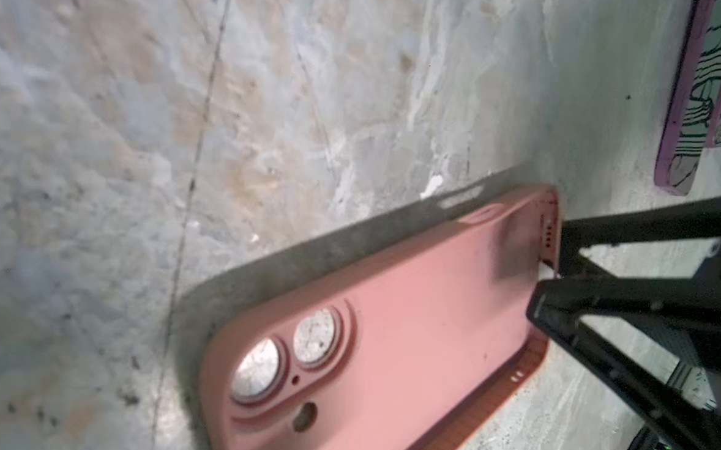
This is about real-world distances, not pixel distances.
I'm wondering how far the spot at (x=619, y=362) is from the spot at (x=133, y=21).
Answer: 15.4 centimetres
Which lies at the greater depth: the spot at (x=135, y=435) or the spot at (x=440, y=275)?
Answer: the spot at (x=440, y=275)
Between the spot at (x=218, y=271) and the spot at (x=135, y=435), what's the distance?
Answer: 3.3 centimetres
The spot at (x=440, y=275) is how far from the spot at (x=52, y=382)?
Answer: 10.2 centimetres
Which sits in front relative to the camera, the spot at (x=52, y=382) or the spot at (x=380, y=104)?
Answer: the spot at (x=52, y=382)
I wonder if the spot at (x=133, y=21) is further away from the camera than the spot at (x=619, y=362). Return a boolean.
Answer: false
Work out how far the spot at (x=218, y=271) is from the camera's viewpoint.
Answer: 8.0 centimetres
